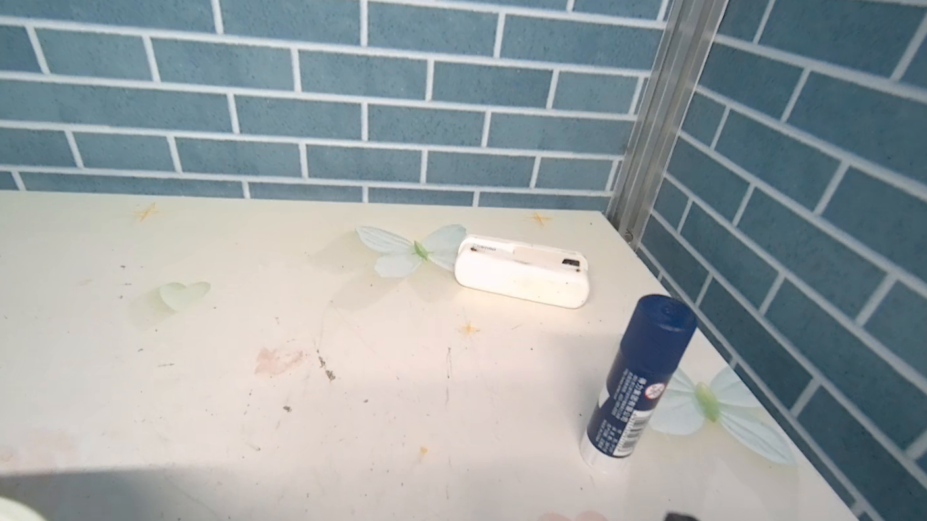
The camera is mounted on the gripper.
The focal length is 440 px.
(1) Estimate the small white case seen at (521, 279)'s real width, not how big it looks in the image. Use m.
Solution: 0.042
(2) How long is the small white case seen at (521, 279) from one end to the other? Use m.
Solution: 0.102
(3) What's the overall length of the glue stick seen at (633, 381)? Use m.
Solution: 0.094
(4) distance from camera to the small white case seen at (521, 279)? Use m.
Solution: 0.341
